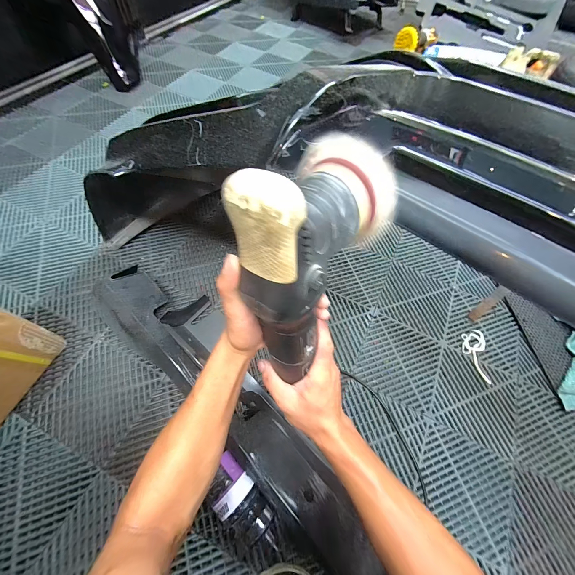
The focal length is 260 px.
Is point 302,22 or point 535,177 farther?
point 302,22

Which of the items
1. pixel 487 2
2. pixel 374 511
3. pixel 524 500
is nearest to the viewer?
pixel 374 511

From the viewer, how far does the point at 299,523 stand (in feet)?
1.512

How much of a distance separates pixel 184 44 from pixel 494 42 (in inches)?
65.12

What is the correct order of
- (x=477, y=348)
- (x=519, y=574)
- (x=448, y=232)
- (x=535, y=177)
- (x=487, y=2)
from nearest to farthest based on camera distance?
1. (x=448, y=232)
2. (x=535, y=177)
3. (x=519, y=574)
4. (x=477, y=348)
5. (x=487, y=2)

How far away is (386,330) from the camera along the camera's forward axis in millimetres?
702

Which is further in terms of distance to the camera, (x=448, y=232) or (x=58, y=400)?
(x=58, y=400)

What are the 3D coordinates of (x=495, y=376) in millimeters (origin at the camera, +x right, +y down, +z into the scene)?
(542, 232, 666)

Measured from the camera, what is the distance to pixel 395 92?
1.317 feet

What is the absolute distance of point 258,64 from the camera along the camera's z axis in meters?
1.314

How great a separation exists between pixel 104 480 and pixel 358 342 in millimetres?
631

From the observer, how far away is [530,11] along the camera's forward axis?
132.6cm

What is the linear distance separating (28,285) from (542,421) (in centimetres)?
135.2

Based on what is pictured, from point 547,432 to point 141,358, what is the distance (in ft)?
3.273

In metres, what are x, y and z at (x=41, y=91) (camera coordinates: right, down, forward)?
(-1.048, -0.838, 1.089)

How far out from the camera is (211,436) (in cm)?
28.8

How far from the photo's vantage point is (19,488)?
49.8 centimetres

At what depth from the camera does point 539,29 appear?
134.1 centimetres

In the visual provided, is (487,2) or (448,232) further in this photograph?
(487,2)

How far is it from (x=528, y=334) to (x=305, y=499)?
0.730 m

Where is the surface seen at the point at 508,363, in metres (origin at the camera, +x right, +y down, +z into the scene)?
(0.591, 0.203, 0.682)

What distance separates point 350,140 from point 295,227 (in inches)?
4.78

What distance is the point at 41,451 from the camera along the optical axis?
21.19 inches
